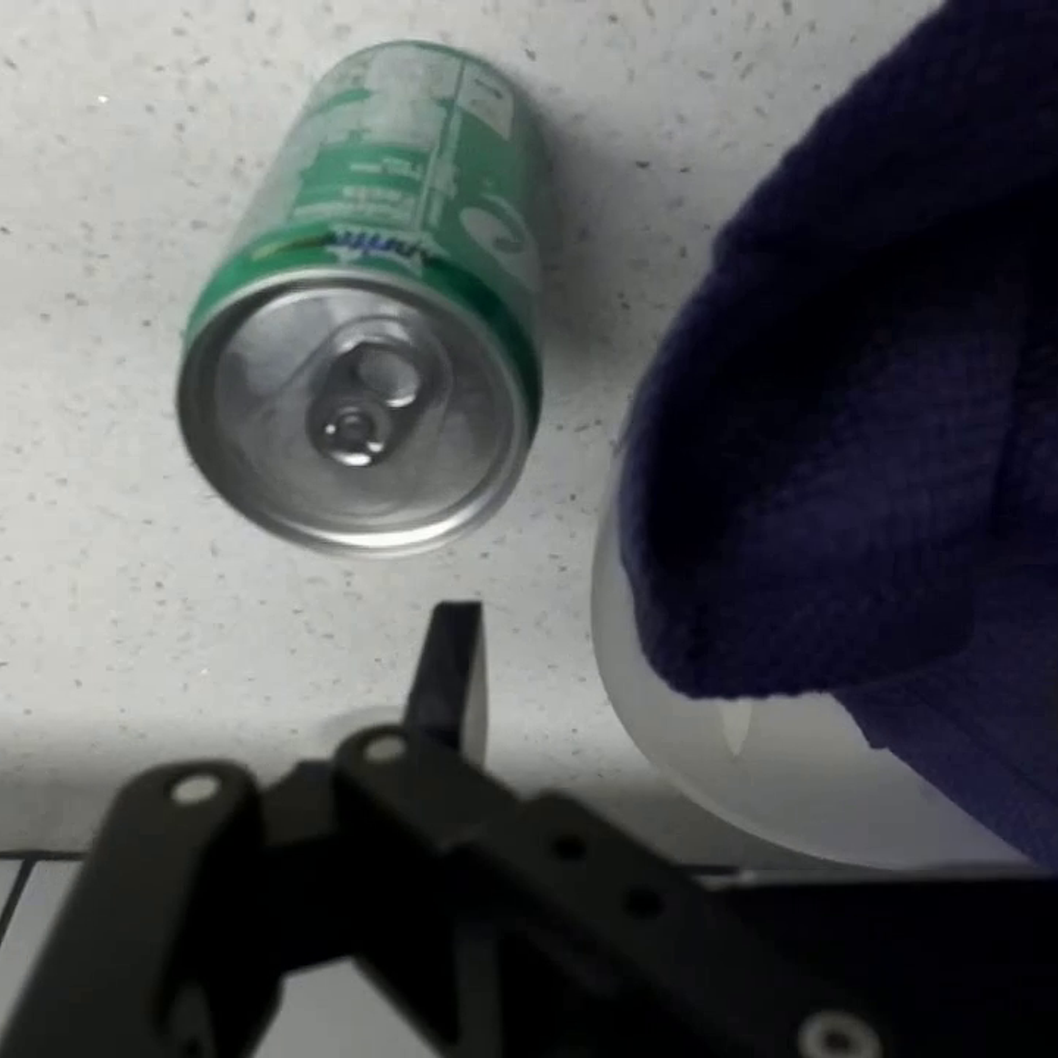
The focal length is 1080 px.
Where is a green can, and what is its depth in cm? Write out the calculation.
Location: (363, 372)
Opposite edges: (197, 299), (535, 299)
Span in the image = 535 - 197 = 338 px
Actual span ≈ 5.0 cm
Distance from the camera = focal length * actual span / span in the image = 1080 * 5.0 / 338 = 16.0 cm
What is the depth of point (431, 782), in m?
0.110
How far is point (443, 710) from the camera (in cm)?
12.7
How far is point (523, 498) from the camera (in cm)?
30.4
